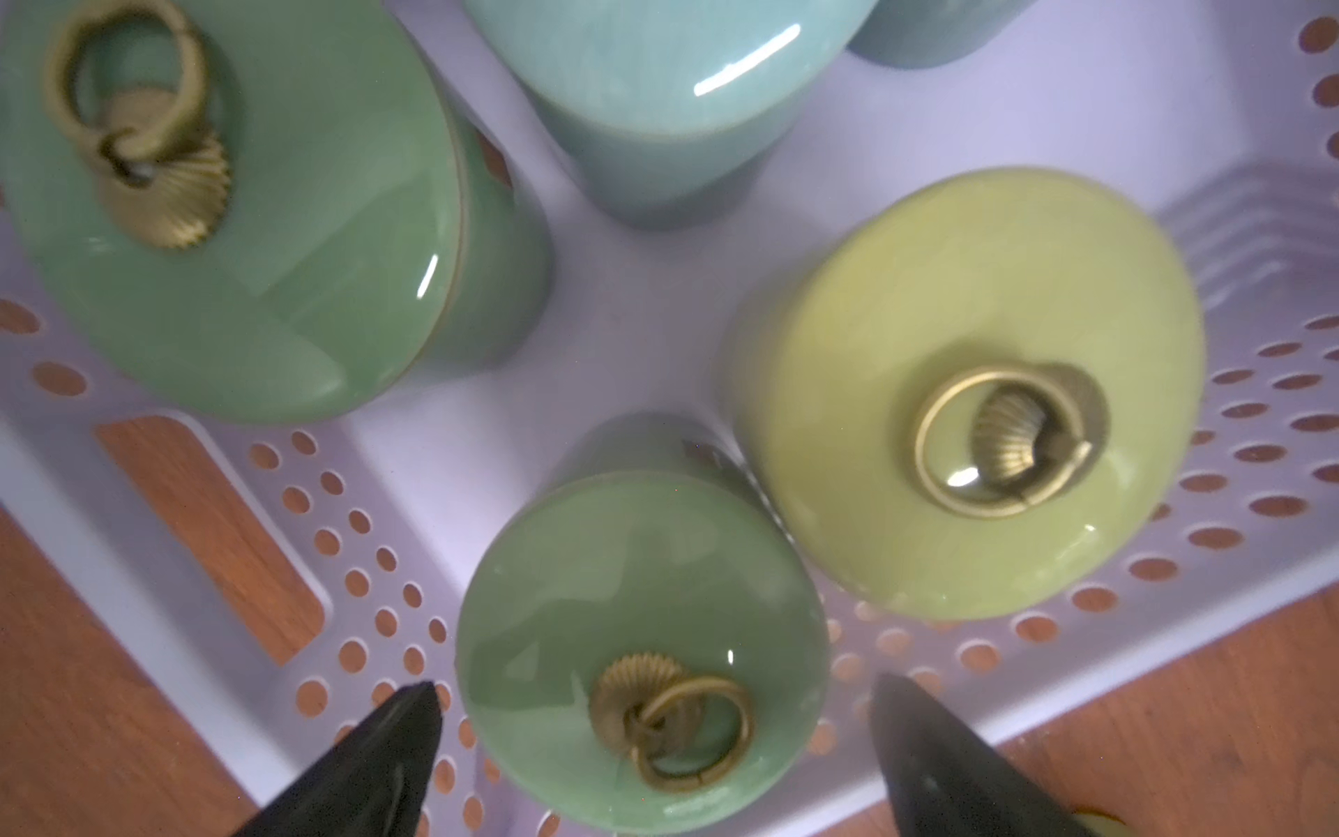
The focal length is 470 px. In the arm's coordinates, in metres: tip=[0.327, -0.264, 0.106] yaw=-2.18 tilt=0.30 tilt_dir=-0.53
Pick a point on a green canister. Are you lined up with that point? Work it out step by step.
Green canister: at (640, 630)
Going straight down, the gripper lands at: (660, 695)
Gap right in the picture ≈ -0.004 m
Gap up in the picture ≈ 0.015 m
Picture right, in the arm's axes = (cos(yaw), sin(yaw)) = (cos(-2.18), sin(-2.18)) = (-0.572, -0.820)
Picture up, in the arm's axes = (-sin(yaw), cos(yaw)) = (0.820, -0.572)
Move = gap right * picture right + gap up * picture up = -0.004 * (-0.572, -0.820) + 0.015 * (0.820, -0.572) = (0.015, -0.005) m
Target = tip + move = (0.327, -0.264) + (0.015, -0.005) = (0.342, -0.269) m
Distance to move = sqrt(0.015^2 + (-0.005)^2) = 0.016 m
Lined up (within 0.02 m)? 0.016 < 0.02, so yes
